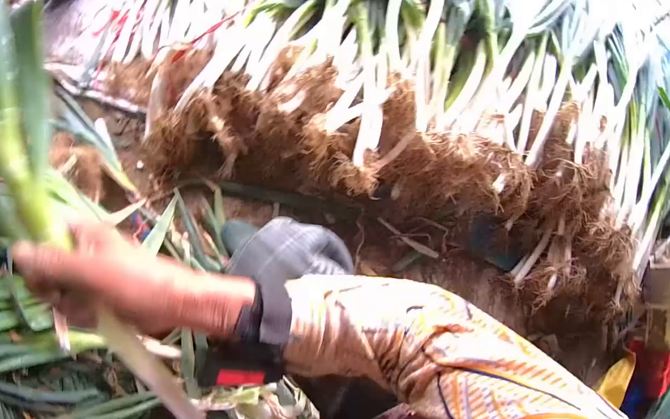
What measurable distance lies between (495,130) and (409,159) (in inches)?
8.38

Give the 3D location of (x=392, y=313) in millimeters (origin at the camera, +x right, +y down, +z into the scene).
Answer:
(47, 81, 249)

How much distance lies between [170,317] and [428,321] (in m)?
0.191

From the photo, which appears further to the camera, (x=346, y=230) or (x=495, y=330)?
(x=346, y=230)

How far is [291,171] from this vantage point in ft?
2.466

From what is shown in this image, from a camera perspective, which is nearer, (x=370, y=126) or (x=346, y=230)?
(x=370, y=126)

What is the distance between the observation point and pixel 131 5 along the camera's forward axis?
798 millimetres

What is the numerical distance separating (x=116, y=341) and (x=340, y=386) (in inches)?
9.04

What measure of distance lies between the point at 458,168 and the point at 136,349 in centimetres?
64.4

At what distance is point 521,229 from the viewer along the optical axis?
2.644 ft

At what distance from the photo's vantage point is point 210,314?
19.8 cm

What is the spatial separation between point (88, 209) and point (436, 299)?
0.672 m

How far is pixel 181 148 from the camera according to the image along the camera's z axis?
0.713m

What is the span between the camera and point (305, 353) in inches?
9.00

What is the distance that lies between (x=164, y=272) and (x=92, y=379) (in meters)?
0.685

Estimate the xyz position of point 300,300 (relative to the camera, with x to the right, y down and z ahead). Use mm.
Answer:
(-23, 64, 226)

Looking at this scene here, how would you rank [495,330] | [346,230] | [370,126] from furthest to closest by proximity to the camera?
1. [346,230]
2. [370,126]
3. [495,330]

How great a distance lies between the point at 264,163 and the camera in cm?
74.9

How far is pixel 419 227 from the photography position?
78.1cm

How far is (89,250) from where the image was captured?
15.6 centimetres

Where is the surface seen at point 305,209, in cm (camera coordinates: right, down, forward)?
(-7.0, 0.0, 77.9)

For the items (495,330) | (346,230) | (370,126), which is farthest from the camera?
(346,230)
